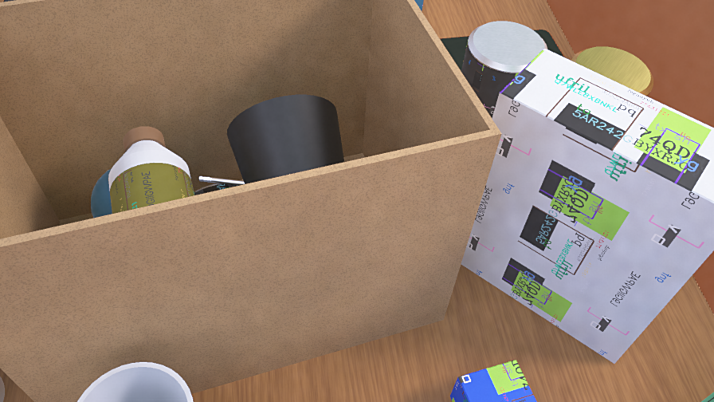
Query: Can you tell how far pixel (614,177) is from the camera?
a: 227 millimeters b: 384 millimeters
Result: b
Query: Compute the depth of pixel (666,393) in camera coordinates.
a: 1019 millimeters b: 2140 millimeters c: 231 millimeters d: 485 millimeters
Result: d
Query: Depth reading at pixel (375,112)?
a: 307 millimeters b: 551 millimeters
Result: b
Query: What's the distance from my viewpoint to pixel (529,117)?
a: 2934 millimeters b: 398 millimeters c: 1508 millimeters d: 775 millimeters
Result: b
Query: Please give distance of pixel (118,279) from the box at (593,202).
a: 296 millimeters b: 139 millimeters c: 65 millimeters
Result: a
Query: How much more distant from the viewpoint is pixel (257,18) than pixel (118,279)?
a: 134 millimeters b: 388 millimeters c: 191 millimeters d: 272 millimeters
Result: a
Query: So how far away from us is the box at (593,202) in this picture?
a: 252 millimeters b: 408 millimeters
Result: b
